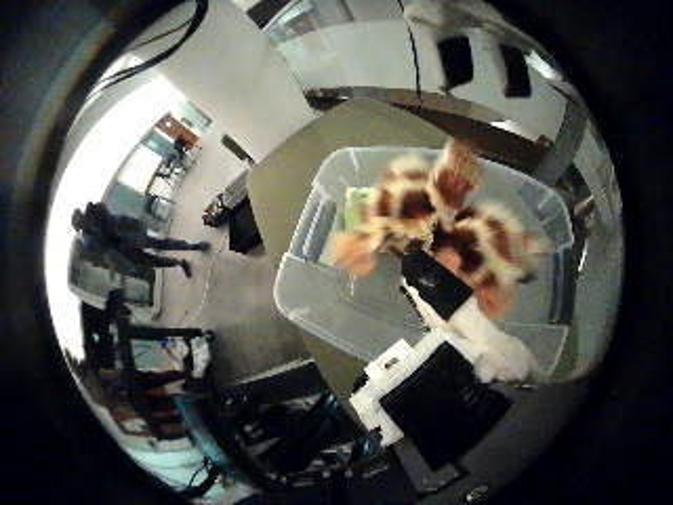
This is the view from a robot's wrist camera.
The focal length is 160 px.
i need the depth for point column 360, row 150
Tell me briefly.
I'd estimate 9.9 inches.
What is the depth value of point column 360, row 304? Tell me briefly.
It's roughly 13.4 inches from the lens.
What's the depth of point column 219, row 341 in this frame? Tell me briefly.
42.1 inches, roughly.
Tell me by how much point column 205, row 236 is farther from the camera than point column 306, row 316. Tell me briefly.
Estimated 53.4 inches.
